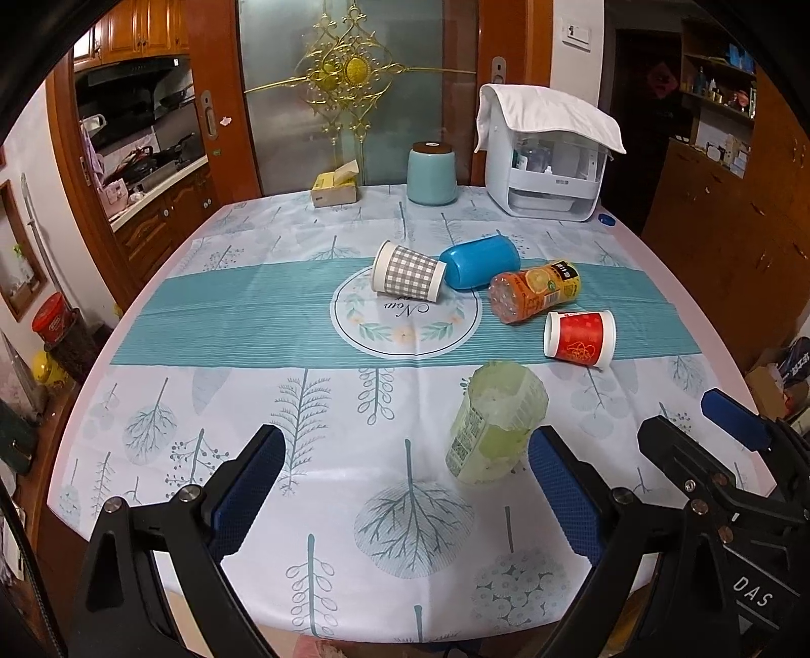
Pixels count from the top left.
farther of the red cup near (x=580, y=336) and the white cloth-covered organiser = The white cloth-covered organiser
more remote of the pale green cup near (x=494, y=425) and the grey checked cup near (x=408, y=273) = The grey checked cup
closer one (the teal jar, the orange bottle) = The orange bottle
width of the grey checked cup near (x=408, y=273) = 0.06 meters
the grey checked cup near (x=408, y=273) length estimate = 0.09 meters
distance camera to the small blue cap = 0.64 meters
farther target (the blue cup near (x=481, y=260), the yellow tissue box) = The yellow tissue box
